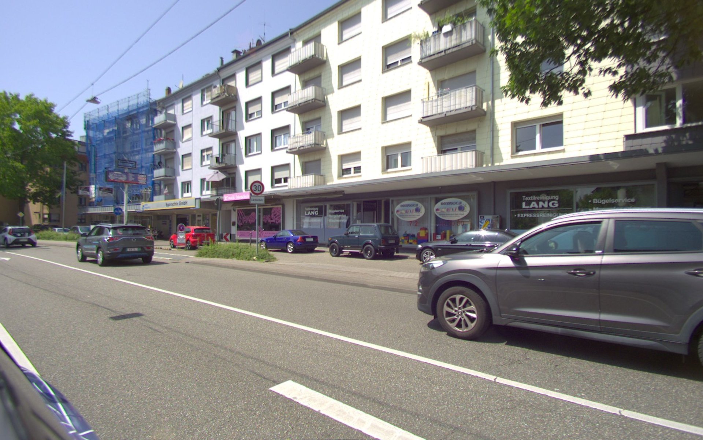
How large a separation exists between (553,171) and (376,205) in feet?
36.5

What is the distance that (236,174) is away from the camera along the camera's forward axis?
3152 cm

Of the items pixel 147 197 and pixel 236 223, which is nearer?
pixel 236 223

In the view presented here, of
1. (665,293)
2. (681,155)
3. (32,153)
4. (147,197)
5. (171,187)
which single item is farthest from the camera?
(32,153)

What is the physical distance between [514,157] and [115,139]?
149 feet

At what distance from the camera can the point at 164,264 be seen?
15.2 metres

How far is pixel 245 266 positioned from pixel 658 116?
50.7ft

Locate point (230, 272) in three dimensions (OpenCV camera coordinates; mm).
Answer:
(-3907, 1760, 12307)

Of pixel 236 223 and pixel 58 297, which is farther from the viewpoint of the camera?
pixel 236 223

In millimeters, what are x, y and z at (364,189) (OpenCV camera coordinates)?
(999, -1590, 20300)

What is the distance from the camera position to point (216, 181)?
3062 centimetres

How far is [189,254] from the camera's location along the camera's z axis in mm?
20480

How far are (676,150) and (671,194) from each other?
7.70ft

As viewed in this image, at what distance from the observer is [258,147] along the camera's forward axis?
99.8 ft

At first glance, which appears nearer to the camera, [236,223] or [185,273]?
[185,273]

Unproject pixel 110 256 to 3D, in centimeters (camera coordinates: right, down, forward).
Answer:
(-863, 135, 1340)

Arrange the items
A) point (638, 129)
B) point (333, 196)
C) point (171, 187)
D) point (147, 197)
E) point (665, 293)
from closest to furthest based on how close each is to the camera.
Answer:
1. point (665, 293)
2. point (638, 129)
3. point (333, 196)
4. point (171, 187)
5. point (147, 197)

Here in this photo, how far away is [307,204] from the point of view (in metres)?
25.3

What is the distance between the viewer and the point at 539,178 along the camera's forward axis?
15202 millimetres

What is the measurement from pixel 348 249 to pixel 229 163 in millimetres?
17897

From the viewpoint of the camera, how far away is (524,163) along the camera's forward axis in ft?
50.6

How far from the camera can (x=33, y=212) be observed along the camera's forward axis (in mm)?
57239

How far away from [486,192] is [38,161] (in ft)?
184
